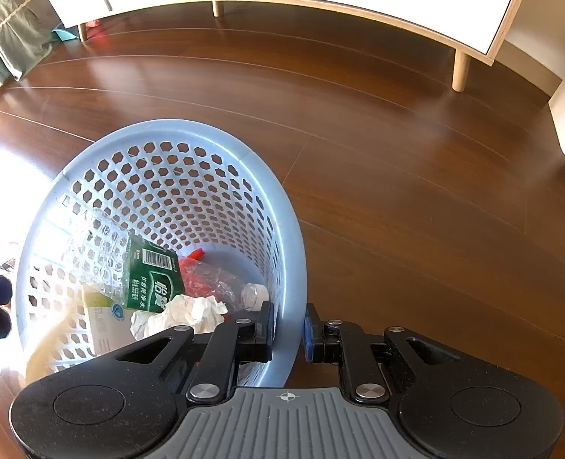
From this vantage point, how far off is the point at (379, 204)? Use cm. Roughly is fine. ~40 cm
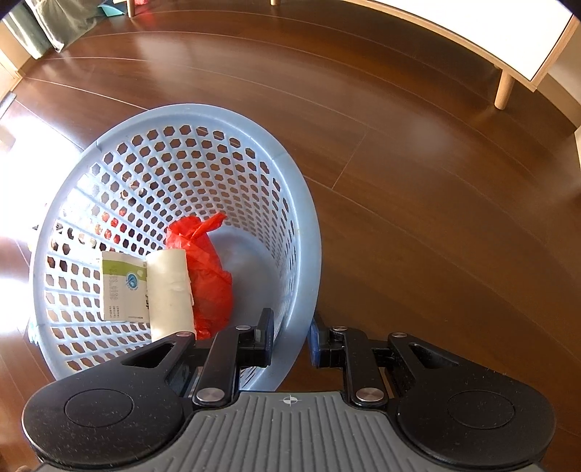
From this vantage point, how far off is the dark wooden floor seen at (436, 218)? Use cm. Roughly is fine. ~38 cm
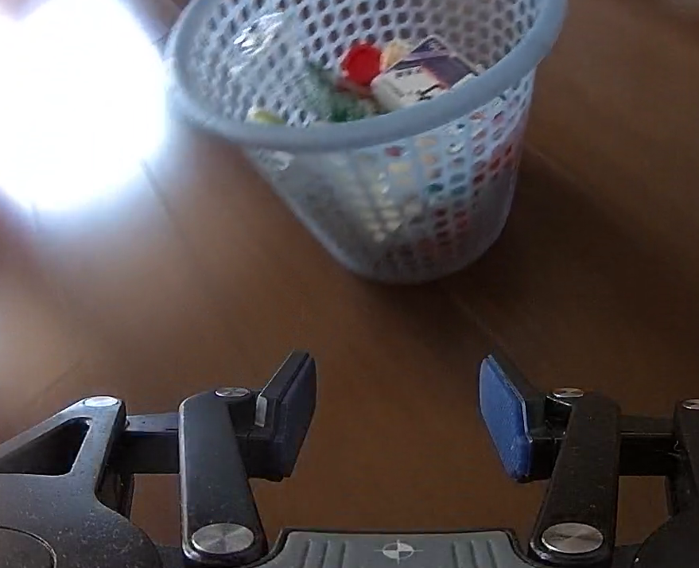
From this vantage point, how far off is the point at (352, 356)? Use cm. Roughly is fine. ~41 cm
